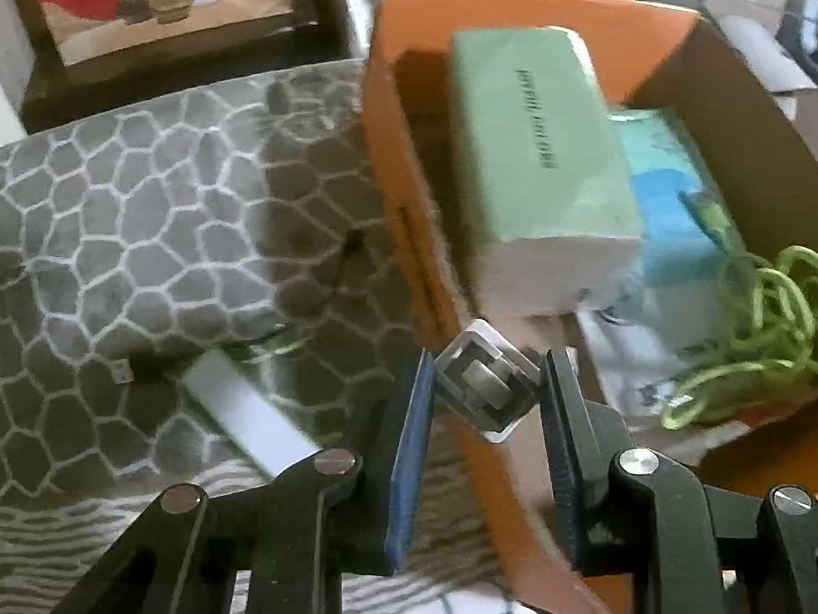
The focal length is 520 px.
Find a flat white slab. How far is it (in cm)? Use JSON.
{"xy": [248, 419], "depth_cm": 19.4}
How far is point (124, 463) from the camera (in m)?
0.18
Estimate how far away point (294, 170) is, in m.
0.28
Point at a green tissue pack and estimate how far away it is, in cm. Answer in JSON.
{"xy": [539, 149], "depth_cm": 21.3}
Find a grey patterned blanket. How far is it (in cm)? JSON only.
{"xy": [99, 215], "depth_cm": 23.5}
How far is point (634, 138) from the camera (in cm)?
34.3
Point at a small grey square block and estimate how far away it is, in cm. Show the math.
Pixel: (487, 392)
Endpoints: (447, 345), (525, 417)
Size in pixels = √((525 − 447)² + (417 − 345)²) = 106 px
Physical size ≈ 2.8 cm
Depth = focal length × physical size ÷ size in pixels = 520 × 2.8 ÷ 106 = 13.7 cm
